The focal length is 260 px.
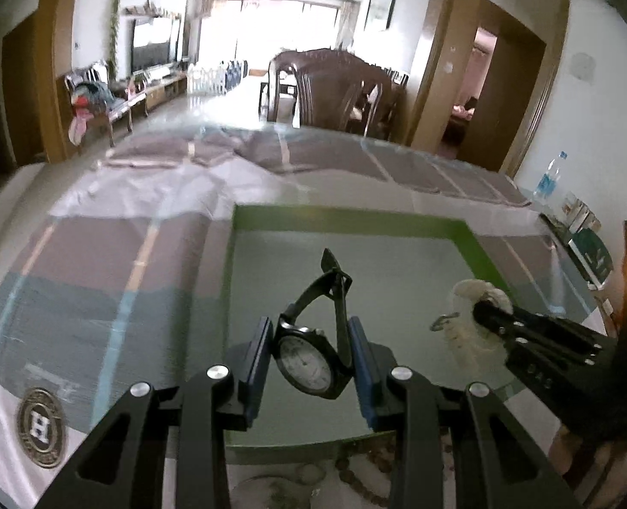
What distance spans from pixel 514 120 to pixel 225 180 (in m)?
3.168

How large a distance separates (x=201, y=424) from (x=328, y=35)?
602.5cm

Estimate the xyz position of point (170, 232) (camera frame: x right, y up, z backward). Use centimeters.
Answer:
(-17.9, 2.8, -29.4)

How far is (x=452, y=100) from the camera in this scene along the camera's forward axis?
69.21 inches

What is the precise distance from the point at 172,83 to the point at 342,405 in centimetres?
481.7

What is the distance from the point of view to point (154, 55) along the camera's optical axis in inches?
110.96

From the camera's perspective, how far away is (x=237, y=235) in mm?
259

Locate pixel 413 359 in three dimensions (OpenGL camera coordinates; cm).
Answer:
(9.2, -9.7, -21.6)

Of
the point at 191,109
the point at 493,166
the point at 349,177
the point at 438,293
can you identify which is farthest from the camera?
the point at 191,109

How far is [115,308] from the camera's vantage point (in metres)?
0.210

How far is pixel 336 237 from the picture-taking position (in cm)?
28.5

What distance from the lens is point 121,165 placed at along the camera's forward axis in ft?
1.279

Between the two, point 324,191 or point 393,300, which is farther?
point 324,191

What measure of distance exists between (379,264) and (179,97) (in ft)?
15.774

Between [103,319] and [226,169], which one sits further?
[226,169]

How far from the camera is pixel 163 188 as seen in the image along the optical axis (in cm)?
35.8

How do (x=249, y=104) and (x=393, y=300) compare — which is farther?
(x=249, y=104)

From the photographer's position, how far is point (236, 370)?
8.2cm

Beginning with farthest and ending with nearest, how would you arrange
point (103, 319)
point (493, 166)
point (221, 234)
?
1. point (493, 166)
2. point (221, 234)
3. point (103, 319)

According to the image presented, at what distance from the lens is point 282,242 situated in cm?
27.1

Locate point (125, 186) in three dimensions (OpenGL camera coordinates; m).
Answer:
(-0.314, 0.114, -0.349)

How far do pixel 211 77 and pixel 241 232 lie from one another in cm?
484.1

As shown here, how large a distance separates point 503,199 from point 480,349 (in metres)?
0.640
